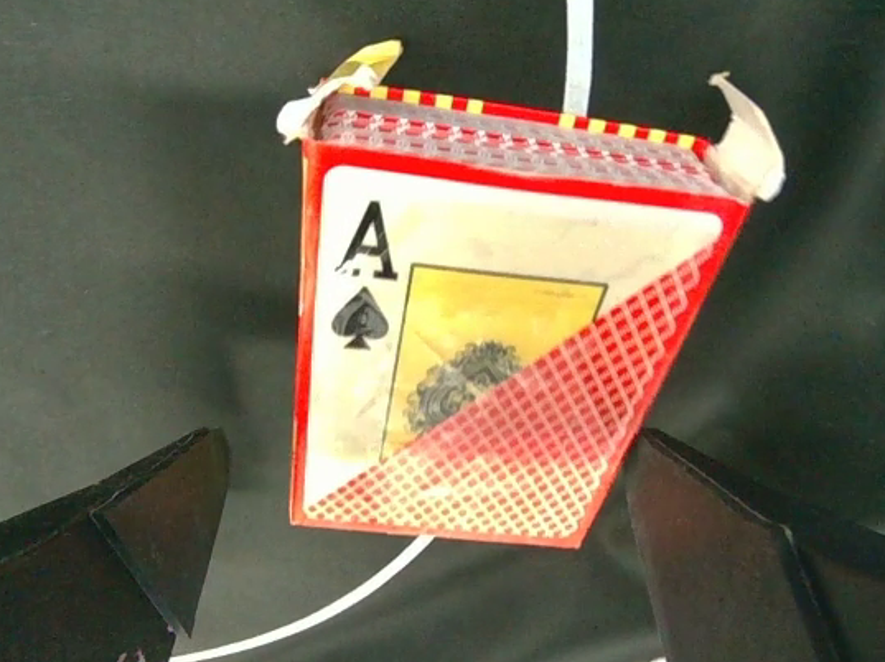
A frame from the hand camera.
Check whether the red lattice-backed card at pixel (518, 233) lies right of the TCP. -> yes
